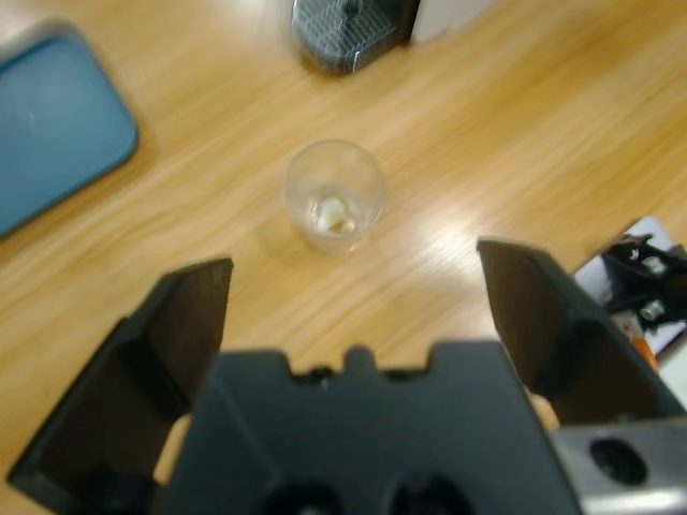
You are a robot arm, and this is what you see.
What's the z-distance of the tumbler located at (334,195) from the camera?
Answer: 304 mm
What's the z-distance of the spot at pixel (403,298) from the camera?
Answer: 301 mm
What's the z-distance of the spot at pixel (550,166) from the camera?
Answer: 317 mm
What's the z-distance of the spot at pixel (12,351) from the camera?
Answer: 277 mm
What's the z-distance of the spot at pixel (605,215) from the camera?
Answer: 317 mm
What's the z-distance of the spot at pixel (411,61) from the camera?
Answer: 318 mm
